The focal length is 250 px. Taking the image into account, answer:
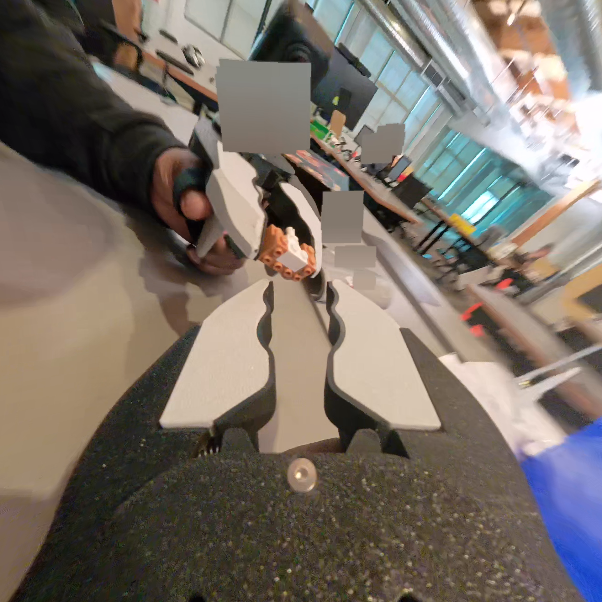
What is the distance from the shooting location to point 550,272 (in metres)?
4.49

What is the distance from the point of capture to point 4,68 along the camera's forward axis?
0.672 ft

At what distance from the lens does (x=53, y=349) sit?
0.488ft

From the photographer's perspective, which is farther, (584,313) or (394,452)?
(584,313)

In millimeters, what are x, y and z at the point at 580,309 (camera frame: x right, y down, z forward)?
(441, 14, 398)

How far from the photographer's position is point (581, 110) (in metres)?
3.18

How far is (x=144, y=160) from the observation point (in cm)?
21.7

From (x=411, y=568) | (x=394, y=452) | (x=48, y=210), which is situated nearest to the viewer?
(x=411, y=568)

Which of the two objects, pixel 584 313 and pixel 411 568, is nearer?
pixel 411 568

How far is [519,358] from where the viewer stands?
1.44m

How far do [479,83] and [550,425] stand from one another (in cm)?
642.6

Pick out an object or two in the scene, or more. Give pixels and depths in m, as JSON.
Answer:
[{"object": "brick", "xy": [273, 242], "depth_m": 0.128}]

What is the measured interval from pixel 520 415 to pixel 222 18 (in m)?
6.72

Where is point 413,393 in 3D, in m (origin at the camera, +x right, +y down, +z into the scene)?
(0.031, 0.026, 0.070)

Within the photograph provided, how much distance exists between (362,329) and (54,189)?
0.30 metres

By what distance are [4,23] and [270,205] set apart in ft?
0.86

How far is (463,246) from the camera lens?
434.0 centimetres

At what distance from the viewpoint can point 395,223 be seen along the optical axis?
2.90m
